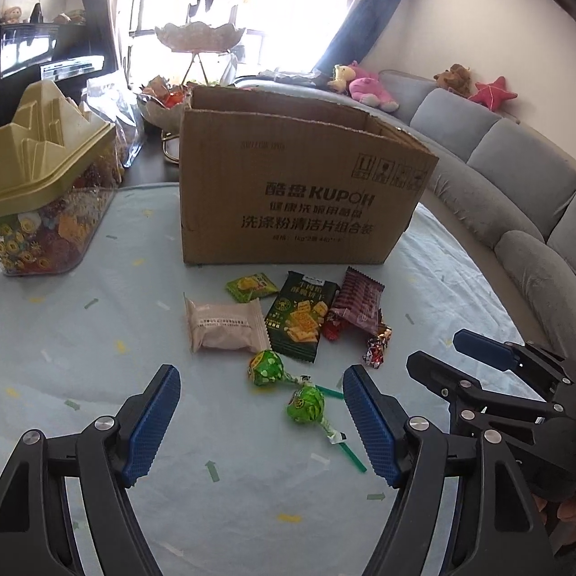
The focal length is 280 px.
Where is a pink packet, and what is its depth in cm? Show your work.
Position in the image: (224, 328)
Opposite edges: (187, 325), (265, 326)
Span in the image = sqrt((265 - 187)^2 + (326 - 325)^2) = 78 px
True span ≈ 6.0 cm
Distance from the camera = focal length * true span / span in the image = 280 * 6.0 / 78 = 21.5 cm
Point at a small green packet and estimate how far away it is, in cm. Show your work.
Position in the image: (251, 288)
Opposite edges: (229, 294), (271, 281)
Span in the image = sqrt((271 - 229)^2 + (294 - 281)^2) = 44 px
True span ≈ 4.0 cm
Distance from the camera = focal length * true span / span in the image = 280 * 4.0 / 44 = 25.5 cm
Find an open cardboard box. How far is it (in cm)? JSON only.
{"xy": [301, 193], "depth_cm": 22.0}
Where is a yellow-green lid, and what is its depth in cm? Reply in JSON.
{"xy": [44, 188], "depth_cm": 16.5}
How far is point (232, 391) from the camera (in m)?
0.190
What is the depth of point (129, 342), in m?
0.202
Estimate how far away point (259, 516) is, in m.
0.133
